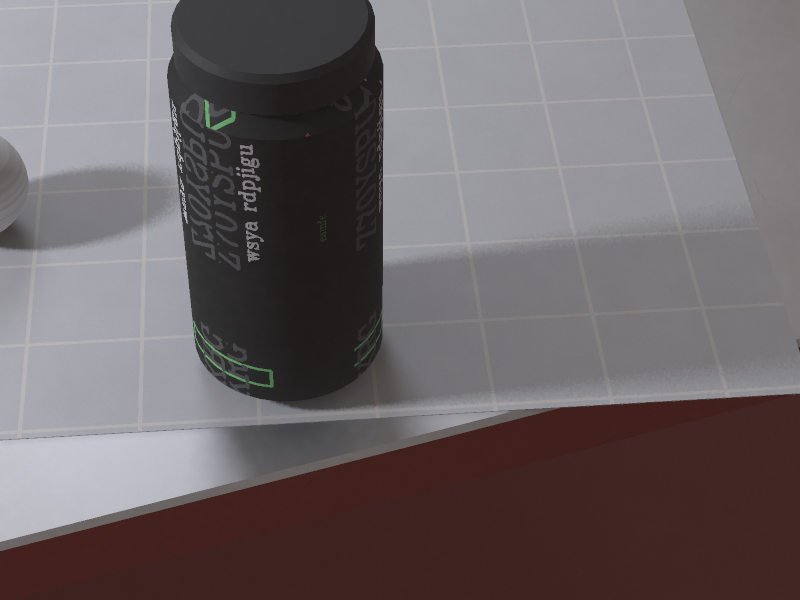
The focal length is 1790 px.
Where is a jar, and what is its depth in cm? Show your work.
Location: (280, 189)
Endpoints: (180, 200), (382, 200)
Span in pixels = 382 - 180 = 202 px
Real span ≈ 6.2 cm
Depth = focal length × real span / span in pixels = 1790 × 6.2 / 202 = 54.9 cm
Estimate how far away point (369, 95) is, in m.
0.520
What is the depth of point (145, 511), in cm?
56.4
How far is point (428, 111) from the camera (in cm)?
70.2
